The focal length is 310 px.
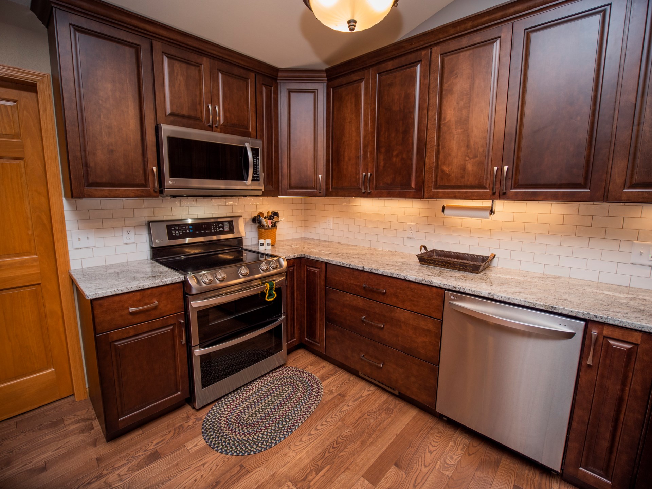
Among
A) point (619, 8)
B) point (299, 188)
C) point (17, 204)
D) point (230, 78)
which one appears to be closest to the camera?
point (619, 8)

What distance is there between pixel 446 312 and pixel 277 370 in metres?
1.42

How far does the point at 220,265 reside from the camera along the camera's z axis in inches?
86.3

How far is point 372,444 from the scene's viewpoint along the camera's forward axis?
1.80 meters

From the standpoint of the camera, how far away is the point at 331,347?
2.52 metres

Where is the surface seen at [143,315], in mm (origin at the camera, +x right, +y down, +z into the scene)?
(-1038, 405, 1761)

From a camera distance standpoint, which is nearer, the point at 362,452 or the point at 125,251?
the point at 362,452

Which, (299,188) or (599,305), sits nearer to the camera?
(599,305)

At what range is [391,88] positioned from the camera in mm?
2201

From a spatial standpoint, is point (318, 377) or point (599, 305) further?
point (318, 377)

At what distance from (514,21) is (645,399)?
1.92 m

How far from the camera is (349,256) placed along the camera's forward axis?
97.6 inches

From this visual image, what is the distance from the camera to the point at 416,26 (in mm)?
2053

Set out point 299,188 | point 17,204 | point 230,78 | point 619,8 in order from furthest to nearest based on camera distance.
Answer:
point 299,188
point 230,78
point 17,204
point 619,8

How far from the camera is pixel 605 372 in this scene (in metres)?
1.36

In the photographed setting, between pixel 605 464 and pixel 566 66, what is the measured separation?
1.90 m

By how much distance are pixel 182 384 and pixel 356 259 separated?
1.44 metres

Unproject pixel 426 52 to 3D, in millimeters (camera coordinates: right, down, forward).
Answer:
(649, -1247, 2006)

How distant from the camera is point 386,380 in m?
2.17

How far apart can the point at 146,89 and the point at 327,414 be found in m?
2.34

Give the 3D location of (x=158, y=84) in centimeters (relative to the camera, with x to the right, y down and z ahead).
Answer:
(-105, -100, 194)

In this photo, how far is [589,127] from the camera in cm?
152

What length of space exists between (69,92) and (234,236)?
1.42 metres
